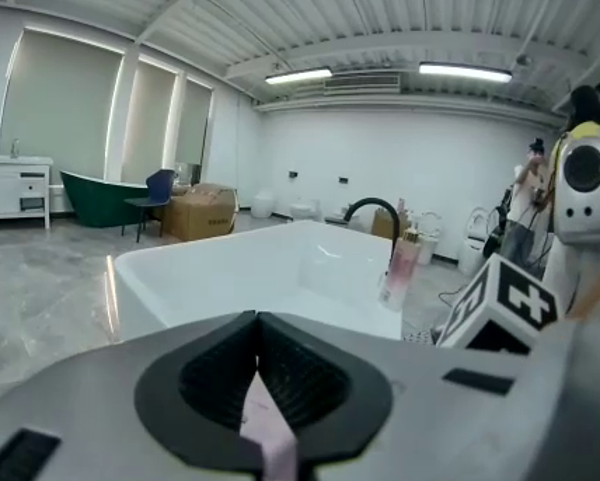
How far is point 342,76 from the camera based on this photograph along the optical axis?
2983 mm

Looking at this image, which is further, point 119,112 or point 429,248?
point 429,248

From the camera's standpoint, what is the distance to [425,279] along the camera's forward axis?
8.583 ft

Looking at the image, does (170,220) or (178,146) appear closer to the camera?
(170,220)

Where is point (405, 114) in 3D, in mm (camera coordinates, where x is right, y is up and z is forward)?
(2065, 2235, 3436)

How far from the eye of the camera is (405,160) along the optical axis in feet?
11.954

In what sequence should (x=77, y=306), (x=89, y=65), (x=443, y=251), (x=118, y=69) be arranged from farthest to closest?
(x=443, y=251) → (x=118, y=69) → (x=89, y=65) → (x=77, y=306)

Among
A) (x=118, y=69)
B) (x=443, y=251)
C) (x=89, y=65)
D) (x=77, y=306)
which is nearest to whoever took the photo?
(x=77, y=306)

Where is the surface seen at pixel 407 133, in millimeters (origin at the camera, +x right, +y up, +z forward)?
(2049, 1867, 3518)

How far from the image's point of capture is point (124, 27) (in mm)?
1347

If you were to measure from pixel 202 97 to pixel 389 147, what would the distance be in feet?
12.409

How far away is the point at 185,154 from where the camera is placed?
345.8 cm

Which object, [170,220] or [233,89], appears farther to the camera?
[233,89]

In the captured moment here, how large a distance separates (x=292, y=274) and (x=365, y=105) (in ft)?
12.693

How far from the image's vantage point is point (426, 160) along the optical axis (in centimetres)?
347.9

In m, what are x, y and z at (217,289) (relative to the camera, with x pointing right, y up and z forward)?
(-0.346, -0.221, 0.871)

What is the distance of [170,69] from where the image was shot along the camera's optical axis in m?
2.481

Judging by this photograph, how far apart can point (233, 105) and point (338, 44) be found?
2709mm

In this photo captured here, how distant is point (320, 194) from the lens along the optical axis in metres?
4.549

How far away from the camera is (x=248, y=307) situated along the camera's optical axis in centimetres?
107.8

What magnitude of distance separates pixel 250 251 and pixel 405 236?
74.6cm

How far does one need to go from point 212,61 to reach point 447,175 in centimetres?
470.4

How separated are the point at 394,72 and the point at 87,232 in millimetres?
4865
